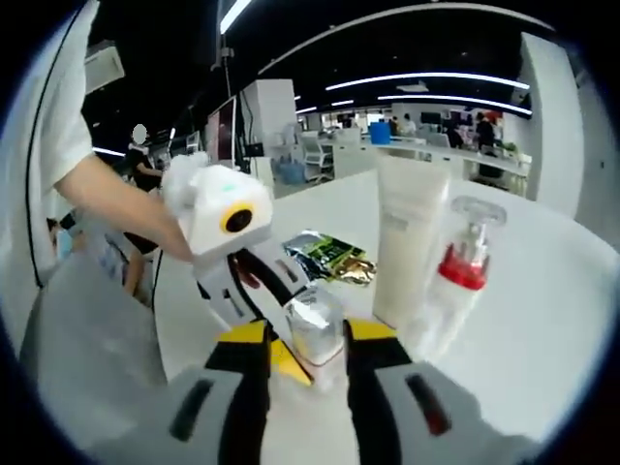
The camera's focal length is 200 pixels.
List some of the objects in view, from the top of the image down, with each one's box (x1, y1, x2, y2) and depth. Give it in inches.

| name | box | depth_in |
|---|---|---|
| computer monitor | [207, 97, 236, 167] | 23.9 |
| computer monitor | [420, 112, 442, 125] | 140.1 |
| blue bin | [369, 122, 390, 144] | 98.5 |
| white office chair | [301, 133, 334, 183] | 129.1 |
| white office chair | [427, 133, 450, 148] | 102.0 |
| white squeeze tube | [373, 156, 450, 328] | 4.8 |
| blue bin | [280, 162, 305, 185] | 141.5 |
| white squeeze tube | [399, 196, 507, 362] | 4.0 |
| green snack packet | [283, 230, 365, 281] | 14.0 |

